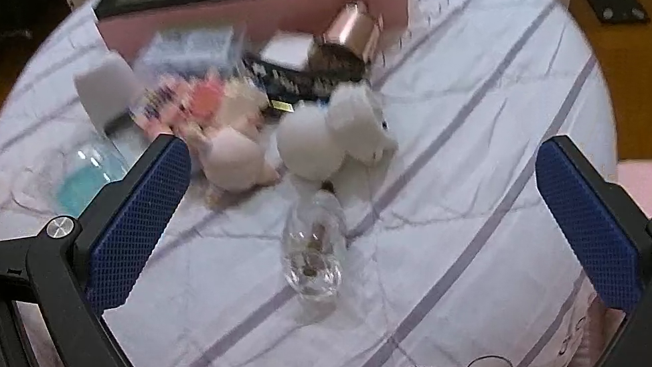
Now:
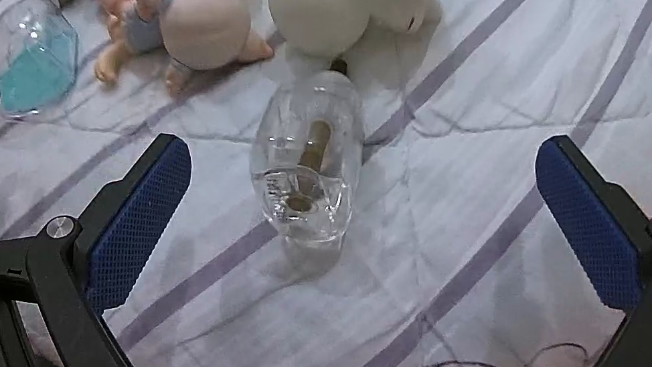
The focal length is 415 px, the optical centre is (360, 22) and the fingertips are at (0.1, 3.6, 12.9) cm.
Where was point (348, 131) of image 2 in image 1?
[336, 229]
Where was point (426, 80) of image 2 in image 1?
[386, 193]
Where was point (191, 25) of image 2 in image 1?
[226, 163]
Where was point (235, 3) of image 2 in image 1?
[255, 147]
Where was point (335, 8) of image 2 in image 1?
[323, 150]
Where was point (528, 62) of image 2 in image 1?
[458, 174]
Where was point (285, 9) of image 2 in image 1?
[290, 152]
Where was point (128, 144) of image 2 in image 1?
[184, 243]
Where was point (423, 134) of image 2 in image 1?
[386, 228]
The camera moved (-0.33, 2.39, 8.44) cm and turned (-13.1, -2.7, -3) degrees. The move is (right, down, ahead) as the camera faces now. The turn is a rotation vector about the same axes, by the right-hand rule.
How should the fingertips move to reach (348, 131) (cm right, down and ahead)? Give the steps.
Match in image 1: (336, 229)
Lens distortion: too large to triangulate
Depth by eye ≈ 13.9 cm
Right of the camera = (x − centre x) × depth / focal length = (348 − 360) × 13.9 / 415 = -0.4 cm
Down from the camera = (y − centre y) × depth / focal length = (131 − 22) × 13.9 / 415 = 3.7 cm
Offset = (right, down, depth) − fingertips = (-0.4, 3.7, 13.9) − (0.1, 3.6, 12.9) = (-0.5, 0.1, 1.0) cm
Between the fingers? maybe
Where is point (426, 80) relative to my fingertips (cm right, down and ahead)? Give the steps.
Match in image 1: (386, 193)
Lens distortion: small
Without the rotation = (386, 193) rotated by (13.1, 2.7, 3) degrees = (397, 92)
Parallax in x = 397 − 426 = -29 px
Pixels from centre = 397 − 360 = 37 px
Depth = (focal length × move right − pixels from centre × move ahead) / parallax = (415 × (-0.33) − 37 × 8.44) / (-29) = (-136.95 − 312.28) / (-29) = -449.23 / (-29) = 15.5 cm
Right of the camera = (x − centre x) × depth / focal length = (426 − 360) × 15.5 / 415 = 2.5 cm
Down from the camera = (y − centre y) × depth / focal length = (80 − 22) × 15.5 / 415 = 2.2 cm
Offset = (right, down, depth) − fingertips = (2.5, 2.2, 15.5) − (0.1, 3.6, 12.9) = (2.4, -1.4, 2.6) cm
Between the fingers? no
